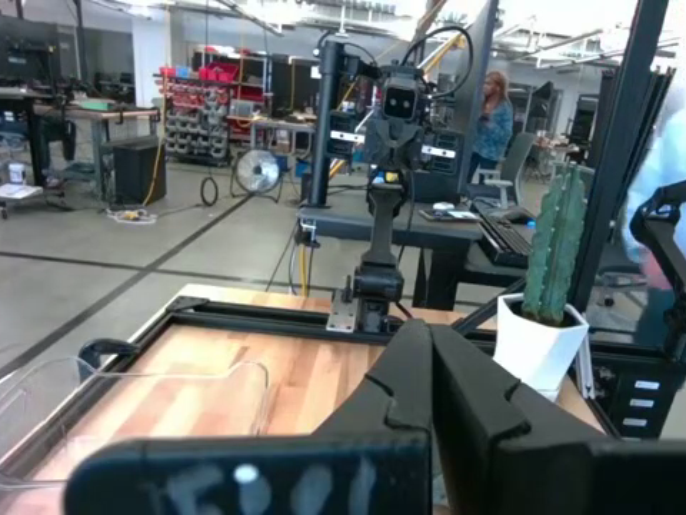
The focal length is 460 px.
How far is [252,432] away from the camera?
1.943 feet

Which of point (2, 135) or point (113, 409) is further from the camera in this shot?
point (2, 135)

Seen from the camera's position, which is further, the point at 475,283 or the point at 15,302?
the point at 15,302

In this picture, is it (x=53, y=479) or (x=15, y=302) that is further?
(x=15, y=302)

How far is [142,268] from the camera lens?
2.394 m

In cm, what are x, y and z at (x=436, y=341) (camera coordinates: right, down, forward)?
(1.9, 1.7, 9.2)

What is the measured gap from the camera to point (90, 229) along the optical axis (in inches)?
109.37

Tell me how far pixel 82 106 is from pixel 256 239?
1406 mm

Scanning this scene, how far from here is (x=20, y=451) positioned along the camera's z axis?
0.538 m

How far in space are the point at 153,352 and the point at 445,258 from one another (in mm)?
625

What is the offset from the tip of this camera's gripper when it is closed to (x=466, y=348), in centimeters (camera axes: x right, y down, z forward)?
(0.2, -0.3, -2.1)

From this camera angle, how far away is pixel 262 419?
0.610 meters

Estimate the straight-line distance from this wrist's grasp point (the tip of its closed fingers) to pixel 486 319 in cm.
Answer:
73.4

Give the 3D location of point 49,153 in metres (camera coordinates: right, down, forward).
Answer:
(-1.819, -0.646, 3.084)

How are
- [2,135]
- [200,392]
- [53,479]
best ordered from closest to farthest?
[53,479]
[200,392]
[2,135]

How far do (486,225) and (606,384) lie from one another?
54.9 cm

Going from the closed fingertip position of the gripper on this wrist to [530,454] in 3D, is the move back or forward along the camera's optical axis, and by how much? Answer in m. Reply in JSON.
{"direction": "back", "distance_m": 0.059}

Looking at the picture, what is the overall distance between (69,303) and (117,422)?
166.7 centimetres

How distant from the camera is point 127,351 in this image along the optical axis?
71.9 centimetres

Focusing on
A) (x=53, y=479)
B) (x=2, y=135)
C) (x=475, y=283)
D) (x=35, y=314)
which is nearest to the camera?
(x=53, y=479)

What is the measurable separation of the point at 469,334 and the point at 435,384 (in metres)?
0.782

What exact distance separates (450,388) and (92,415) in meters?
0.645

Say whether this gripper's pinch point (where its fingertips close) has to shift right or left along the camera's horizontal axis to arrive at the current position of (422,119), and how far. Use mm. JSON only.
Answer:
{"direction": "right", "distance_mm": 79}

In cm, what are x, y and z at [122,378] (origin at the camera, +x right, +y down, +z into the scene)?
(-30.4, 16.8, 67.2)

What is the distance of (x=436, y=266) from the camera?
1056mm

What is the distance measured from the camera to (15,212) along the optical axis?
114.15 inches

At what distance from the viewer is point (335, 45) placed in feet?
3.288
